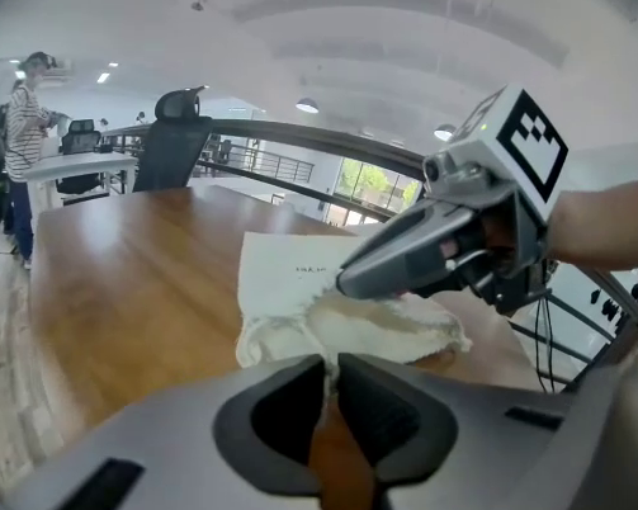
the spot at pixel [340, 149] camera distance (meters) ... 0.610
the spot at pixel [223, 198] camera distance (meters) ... 0.564
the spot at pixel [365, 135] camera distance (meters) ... 5.847
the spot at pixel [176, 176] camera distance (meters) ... 0.681
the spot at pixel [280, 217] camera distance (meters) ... 0.525
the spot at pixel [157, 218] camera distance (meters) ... 0.321
